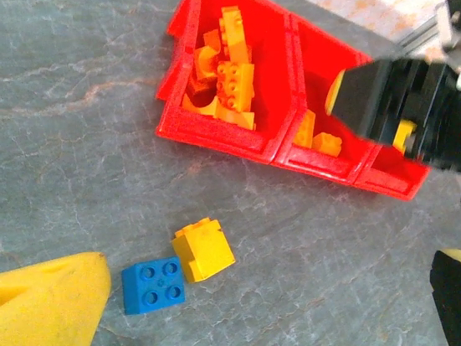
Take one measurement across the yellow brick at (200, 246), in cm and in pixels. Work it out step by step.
True span: about 4.4 cm
Edges: (191, 224), (213, 275)
Span in pixels = sqrt((213 - 191)^2 + (275 - 224)^2) = 56 px
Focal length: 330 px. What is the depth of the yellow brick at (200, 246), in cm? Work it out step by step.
Distance = focal length * true span / span in pixels = 330 * 4.4 / 56 = 25.9 cm
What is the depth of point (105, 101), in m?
0.297
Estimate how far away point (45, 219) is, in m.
0.235
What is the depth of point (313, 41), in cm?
42.0
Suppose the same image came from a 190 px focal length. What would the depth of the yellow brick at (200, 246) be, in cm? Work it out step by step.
Distance = focal length * true span / span in pixels = 190 * 4.4 / 56 = 14.9 cm
